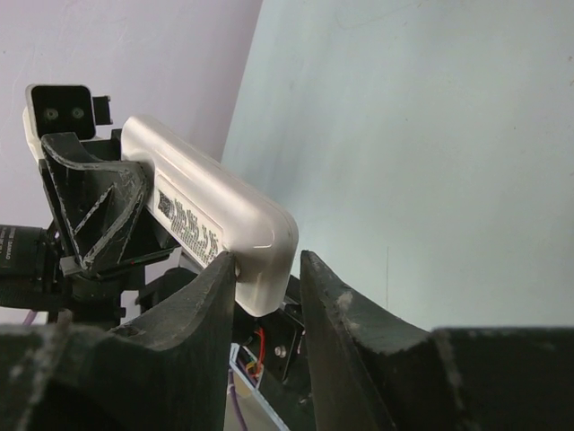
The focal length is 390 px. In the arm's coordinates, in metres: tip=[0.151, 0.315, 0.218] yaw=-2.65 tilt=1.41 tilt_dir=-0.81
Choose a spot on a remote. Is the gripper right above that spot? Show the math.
Remote: pixel (209, 211)
Spot straight below the gripper: (533, 303)
Error right in the image ≈ -0.012 m
Error up in the image ≈ 0.020 m
Image right, in the arm's axes = (cos(yaw), sin(yaw)) = (cos(-2.65), sin(-2.65)) = (-0.882, -0.472)
Image up, in the arm's axes = (-sin(yaw), cos(yaw)) = (0.472, -0.882)
Move = error right × image right + error up × image up = -0.012 × (-0.882, -0.472) + 0.020 × (0.472, -0.882) = (0.020, -0.012) m
Target = tip + move = (0.151, 0.315) + (0.020, -0.012) = (0.171, 0.303) m
Length of the move = √(0.020² + (-0.012)²) = 0.023 m
Lined up (within 0.02 m)? 0.023 ≥ 0.02, so no
